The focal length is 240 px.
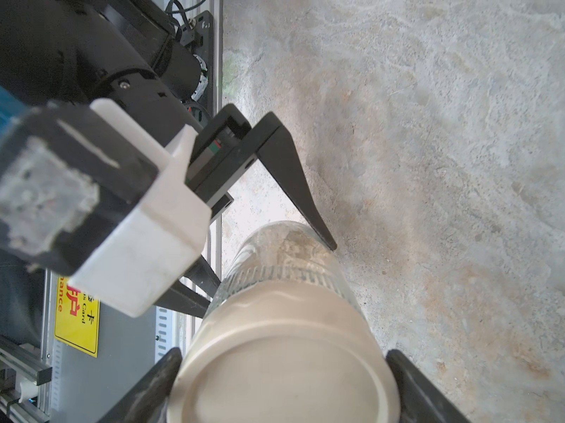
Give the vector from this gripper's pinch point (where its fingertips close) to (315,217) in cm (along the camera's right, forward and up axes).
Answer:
(1.9, 5.5, 5.1)

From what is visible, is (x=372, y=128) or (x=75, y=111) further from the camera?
(x=372, y=128)

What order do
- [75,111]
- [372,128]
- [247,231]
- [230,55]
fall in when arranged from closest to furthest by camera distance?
[75,111], [372,128], [247,231], [230,55]

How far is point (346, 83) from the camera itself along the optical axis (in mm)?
279

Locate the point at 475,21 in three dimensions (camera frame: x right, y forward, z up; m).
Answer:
(0.177, 0.226, 0.162)

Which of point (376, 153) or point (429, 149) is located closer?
point (429, 149)

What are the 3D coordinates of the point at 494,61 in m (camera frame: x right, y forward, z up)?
(0.187, 0.216, 0.124)

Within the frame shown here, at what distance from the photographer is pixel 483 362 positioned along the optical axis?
7.62 inches

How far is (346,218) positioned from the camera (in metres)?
0.26

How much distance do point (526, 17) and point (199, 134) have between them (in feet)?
0.94

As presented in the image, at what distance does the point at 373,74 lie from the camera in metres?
0.27

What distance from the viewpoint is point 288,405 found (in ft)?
0.25

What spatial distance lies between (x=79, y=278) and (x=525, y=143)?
29.8 cm

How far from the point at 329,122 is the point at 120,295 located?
266 millimetres

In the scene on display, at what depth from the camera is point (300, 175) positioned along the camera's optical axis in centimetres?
13.7

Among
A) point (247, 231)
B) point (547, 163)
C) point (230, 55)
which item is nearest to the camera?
point (547, 163)

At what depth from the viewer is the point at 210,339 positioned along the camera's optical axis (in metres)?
0.07

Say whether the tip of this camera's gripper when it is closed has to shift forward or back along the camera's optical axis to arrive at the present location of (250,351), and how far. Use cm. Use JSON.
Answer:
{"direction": "back", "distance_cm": 2.1}

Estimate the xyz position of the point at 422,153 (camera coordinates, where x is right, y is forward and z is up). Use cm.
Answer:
(13.7, 23.4, 5.2)

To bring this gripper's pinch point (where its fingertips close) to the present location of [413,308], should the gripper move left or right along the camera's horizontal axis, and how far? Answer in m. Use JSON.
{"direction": "right", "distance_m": 0.124}

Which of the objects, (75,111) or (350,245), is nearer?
(75,111)

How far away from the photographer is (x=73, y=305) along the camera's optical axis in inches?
20.58

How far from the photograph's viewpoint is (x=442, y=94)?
9.12 inches

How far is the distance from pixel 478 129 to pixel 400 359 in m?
0.22

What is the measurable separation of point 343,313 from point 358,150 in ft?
0.72

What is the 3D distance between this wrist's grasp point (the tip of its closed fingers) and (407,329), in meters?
0.18
